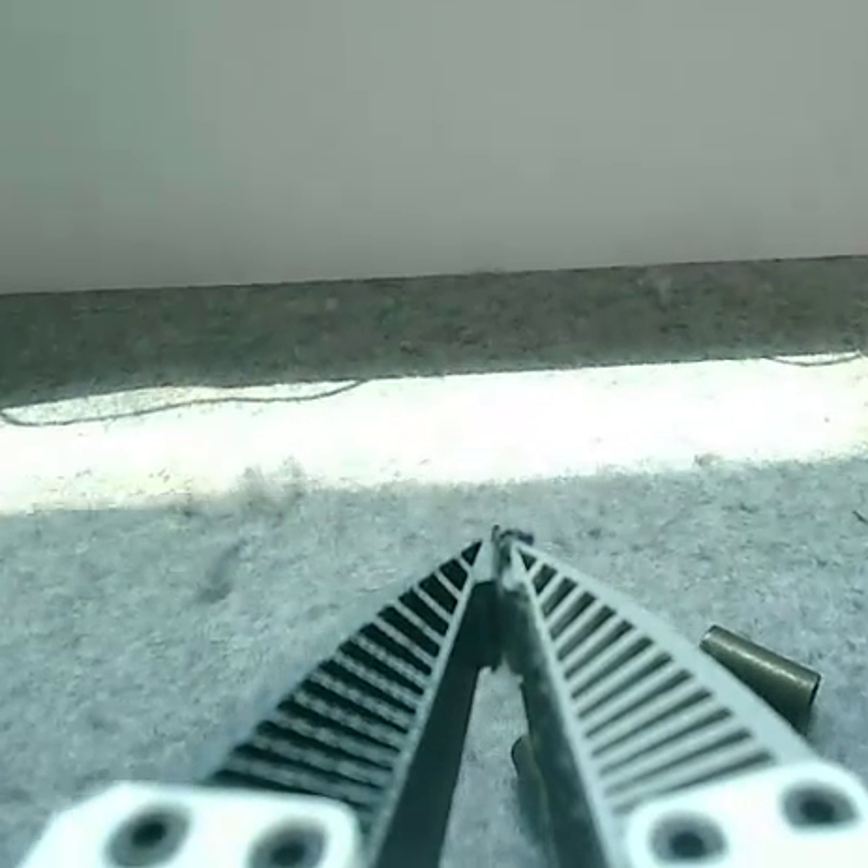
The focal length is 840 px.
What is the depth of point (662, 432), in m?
0.361
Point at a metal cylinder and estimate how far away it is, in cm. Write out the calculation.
Location: (786, 683)
Endpoints: (718, 626), (811, 705)
Span in pixels = √((811 - 718)² + (705 - 626)²) = 122 px
Actual span ≈ 3.4 cm
Distance from the camera = focal length · actual span / span in pixels = 840 · 3.4 / 122 = 23.4 cm
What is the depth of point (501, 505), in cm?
32.2
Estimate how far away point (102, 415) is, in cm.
36.6
